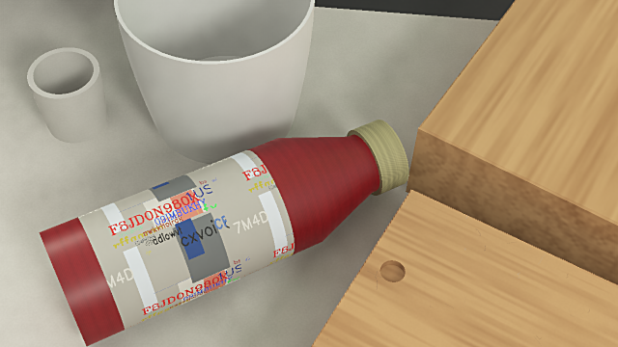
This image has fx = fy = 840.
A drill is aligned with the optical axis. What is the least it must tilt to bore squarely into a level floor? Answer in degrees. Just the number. 37
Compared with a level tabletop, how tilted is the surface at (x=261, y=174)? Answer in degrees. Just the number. 4
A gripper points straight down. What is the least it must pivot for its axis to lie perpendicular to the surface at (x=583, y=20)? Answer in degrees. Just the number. 0
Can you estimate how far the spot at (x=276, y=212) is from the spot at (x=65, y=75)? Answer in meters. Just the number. 0.138
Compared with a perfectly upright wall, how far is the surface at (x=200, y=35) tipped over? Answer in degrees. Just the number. 8
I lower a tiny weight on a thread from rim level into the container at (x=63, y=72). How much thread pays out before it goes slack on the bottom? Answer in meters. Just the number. 0.030
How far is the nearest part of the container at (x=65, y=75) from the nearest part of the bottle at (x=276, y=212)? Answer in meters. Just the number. 0.060
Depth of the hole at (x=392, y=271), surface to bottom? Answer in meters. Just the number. 0.003
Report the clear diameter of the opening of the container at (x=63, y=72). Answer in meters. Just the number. 0.026
